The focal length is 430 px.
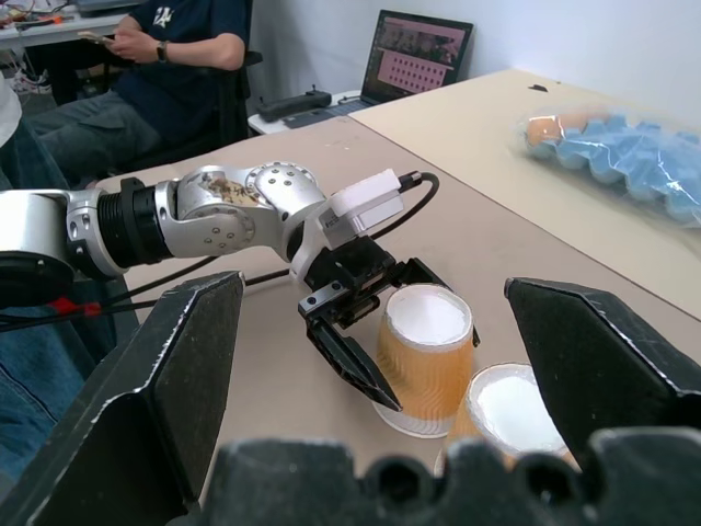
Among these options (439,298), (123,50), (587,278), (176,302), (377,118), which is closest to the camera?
(176,302)

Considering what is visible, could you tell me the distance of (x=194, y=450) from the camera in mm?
69

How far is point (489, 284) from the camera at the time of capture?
38.9 centimetres

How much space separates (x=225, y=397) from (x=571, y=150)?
0.547 m

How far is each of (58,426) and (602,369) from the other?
0.080 metres

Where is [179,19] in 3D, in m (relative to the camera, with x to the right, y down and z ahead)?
(-0.481, -0.699, 1.256)

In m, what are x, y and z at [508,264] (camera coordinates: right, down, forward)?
(0.155, 0.005, 0.408)

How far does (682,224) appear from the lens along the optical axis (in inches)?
16.88

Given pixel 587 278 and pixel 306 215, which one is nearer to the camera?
pixel 306 215

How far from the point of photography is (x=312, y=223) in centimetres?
27.2

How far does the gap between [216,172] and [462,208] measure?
284 mm

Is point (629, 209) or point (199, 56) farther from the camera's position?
point (199, 56)

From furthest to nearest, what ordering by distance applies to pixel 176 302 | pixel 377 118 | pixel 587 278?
pixel 377 118 > pixel 587 278 > pixel 176 302

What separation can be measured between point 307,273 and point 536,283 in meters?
0.221

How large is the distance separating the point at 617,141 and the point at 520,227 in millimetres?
167

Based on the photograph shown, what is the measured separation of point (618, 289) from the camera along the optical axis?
14.70 inches

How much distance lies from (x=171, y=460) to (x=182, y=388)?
0.010m

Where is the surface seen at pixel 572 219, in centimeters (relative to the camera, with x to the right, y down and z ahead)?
(24.2, -4.2, 45.8)

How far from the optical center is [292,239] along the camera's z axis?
31.1 cm

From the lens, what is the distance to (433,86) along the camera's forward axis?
3.242ft

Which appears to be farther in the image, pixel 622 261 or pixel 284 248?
pixel 622 261

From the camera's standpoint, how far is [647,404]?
0.061 metres

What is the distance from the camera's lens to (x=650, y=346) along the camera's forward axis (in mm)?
64
